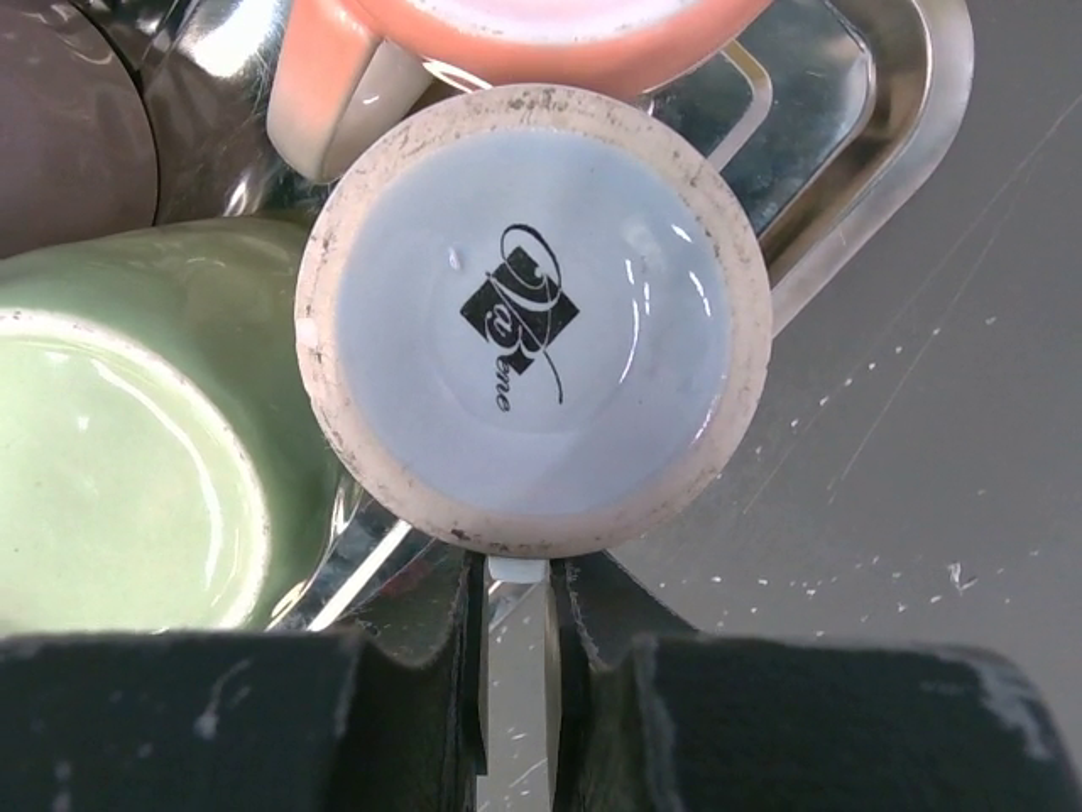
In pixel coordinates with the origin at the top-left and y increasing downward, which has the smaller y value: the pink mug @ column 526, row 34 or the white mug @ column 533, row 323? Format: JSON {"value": "the pink mug"}
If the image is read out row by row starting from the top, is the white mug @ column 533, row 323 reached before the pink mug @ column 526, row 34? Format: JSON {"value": "no"}
